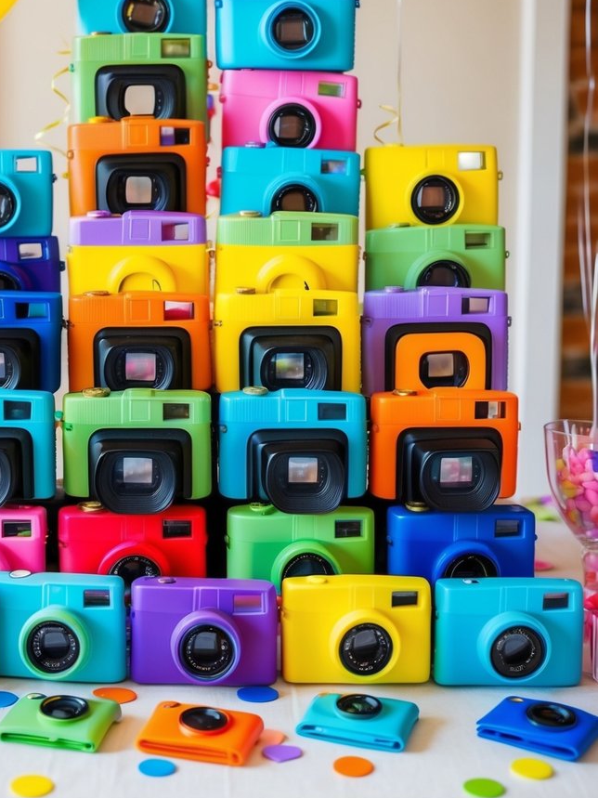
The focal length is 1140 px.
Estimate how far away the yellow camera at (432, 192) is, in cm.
151.1
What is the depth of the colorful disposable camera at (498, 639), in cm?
117.2
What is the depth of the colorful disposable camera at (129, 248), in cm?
143.7
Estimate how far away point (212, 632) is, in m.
1.16
